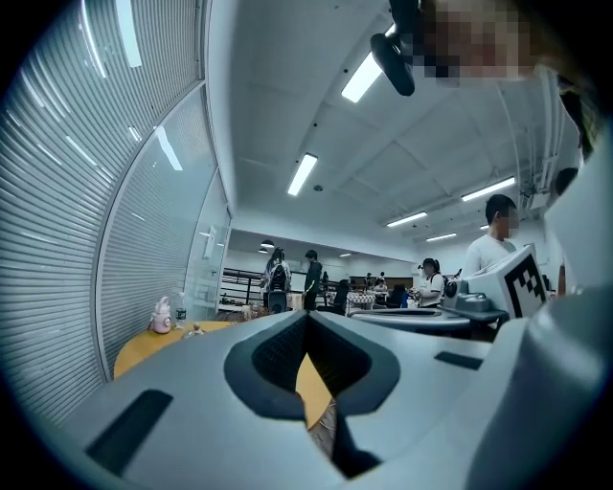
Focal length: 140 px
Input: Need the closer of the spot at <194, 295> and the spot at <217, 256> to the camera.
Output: spot at <194, 295>
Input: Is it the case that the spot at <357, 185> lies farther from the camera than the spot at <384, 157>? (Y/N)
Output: Y.
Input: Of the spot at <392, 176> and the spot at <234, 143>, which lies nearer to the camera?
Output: spot at <234, 143>
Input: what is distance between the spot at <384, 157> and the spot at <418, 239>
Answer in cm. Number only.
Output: 501
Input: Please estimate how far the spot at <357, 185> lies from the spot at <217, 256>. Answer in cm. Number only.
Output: 384
